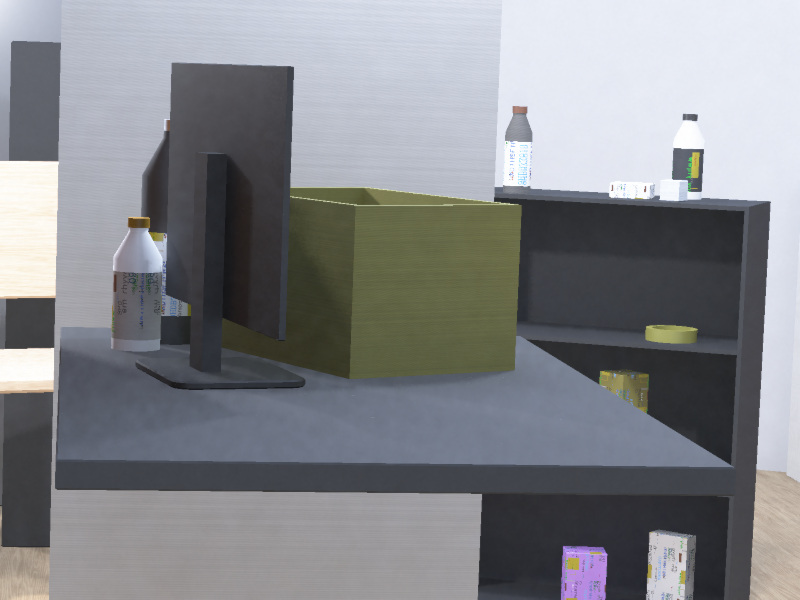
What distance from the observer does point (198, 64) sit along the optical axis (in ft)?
9.504

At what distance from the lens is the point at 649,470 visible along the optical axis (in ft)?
7.493

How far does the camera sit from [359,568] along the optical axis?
12.209ft

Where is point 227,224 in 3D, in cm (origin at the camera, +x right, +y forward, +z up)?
(-21.2, 277.5, 9.3)

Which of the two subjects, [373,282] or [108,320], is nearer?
[373,282]

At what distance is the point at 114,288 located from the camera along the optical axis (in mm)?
3053

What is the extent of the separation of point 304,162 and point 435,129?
220 mm

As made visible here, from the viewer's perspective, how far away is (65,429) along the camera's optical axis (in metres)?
2.379

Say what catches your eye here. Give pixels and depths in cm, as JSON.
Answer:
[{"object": "monitor", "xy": [228, 218], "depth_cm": 277.1}]

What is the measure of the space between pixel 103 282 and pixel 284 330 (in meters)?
1.086

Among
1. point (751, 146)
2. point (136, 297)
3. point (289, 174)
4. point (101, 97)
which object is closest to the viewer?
point (289, 174)

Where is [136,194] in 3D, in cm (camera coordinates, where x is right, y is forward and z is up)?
(-42.1, 360.5, 16.9)

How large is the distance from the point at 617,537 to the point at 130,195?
59.62 inches

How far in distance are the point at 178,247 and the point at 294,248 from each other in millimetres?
160

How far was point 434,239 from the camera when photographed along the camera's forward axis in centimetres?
289.9

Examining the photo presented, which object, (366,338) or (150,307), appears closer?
(366,338)

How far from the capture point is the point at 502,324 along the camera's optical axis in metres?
2.974

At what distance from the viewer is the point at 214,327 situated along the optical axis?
9.150 feet
